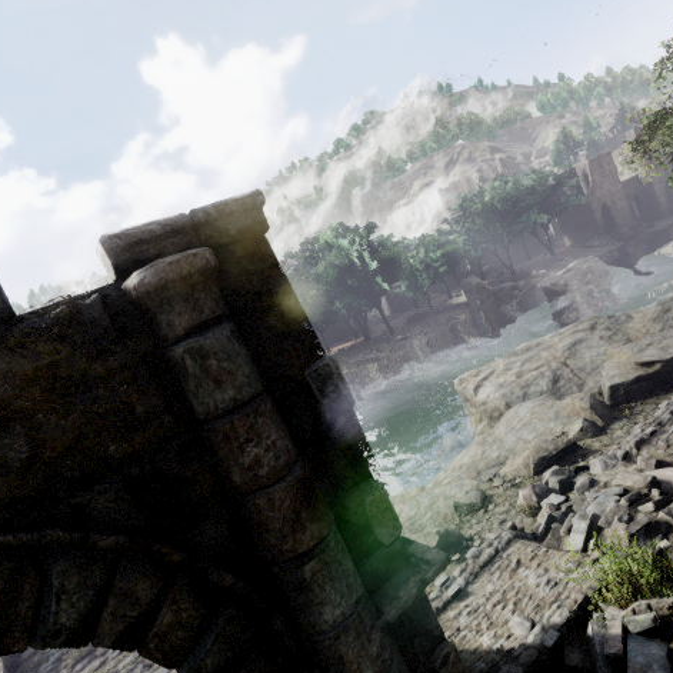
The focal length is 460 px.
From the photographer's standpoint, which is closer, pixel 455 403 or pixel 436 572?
pixel 436 572

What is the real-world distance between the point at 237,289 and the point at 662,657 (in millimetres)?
5589

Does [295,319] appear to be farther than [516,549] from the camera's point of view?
No

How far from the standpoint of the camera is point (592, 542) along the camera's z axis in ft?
22.2

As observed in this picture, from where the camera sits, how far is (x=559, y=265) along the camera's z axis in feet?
187

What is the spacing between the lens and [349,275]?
148ft

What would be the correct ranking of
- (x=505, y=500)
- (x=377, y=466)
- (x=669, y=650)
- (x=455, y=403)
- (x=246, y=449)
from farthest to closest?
1. (x=455, y=403)
2. (x=377, y=466)
3. (x=505, y=500)
4. (x=669, y=650)
5. (x=246, y=449)

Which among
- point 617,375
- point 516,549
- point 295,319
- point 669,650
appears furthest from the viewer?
point 617,375

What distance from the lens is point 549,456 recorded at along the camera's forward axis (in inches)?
419

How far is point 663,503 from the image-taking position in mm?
7119

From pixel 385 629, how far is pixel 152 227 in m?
3.80

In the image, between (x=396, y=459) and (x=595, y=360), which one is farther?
(x=396, y=459)

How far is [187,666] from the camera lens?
324 centimetres

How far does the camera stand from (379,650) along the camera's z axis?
3.73m

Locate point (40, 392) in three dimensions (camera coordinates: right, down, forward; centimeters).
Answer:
(-199, 37, 300)

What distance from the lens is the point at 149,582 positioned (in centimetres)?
317

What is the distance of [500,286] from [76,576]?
174ft

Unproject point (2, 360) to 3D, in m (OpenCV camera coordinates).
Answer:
(-2.18, 0.16, 2.91)

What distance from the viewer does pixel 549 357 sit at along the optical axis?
17.3 m

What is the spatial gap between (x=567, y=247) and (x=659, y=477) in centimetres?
6367

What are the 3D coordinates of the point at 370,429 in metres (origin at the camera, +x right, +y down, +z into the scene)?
(2.00, 5.53, 27.08)

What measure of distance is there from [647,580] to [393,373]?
30501 millimetres

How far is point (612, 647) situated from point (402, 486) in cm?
1462
